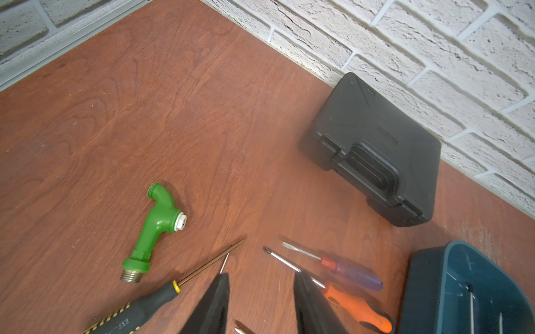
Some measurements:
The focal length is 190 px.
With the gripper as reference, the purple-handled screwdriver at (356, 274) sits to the right.
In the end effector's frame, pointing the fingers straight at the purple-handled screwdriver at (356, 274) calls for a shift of 14 cm to the right and 18 cm down.
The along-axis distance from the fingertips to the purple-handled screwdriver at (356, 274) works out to 13 cm.
